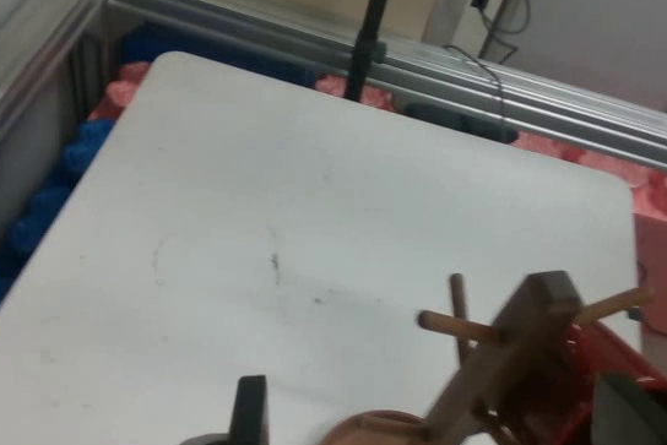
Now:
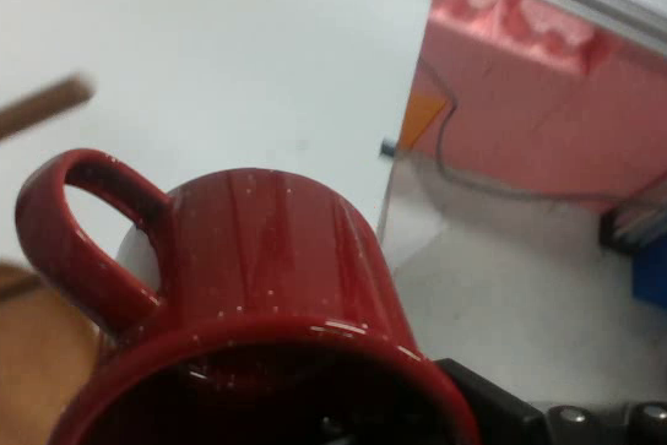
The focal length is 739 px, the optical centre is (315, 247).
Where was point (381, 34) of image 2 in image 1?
[601, 224]
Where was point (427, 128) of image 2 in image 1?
hidden
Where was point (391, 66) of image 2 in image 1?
[615, 247]
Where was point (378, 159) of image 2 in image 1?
[627, 322]
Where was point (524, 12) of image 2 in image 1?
out of view
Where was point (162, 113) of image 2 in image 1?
hidden
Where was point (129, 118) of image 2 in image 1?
[440, 304]
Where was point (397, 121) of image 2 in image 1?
hidden
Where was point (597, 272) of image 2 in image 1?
out of view
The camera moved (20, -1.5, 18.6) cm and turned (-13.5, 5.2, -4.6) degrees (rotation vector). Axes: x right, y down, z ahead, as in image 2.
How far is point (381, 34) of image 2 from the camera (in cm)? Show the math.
Same point in image 1: (601, 224)
Lens distortion: small
Without the rotation = (601, 224) rotated by (13.5, -5.2, 4.6) degrees = (542, 70)
Parallax in x = 542 - 381 = 161 px
Pixels from centre = 542 - 315 = 227 px
Depth = (focal length * move right - pixels from centre * move ahead) / parallax = (739 * 20 - 227 * 18.6) / 161 = (14780 - 4222.2) / 161 = 10557.8 / 161 = 65.6 cm
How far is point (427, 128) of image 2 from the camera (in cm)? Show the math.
Same point in image 1: hidden, so can't triangulate
Depth by eye: about 125.1 cm
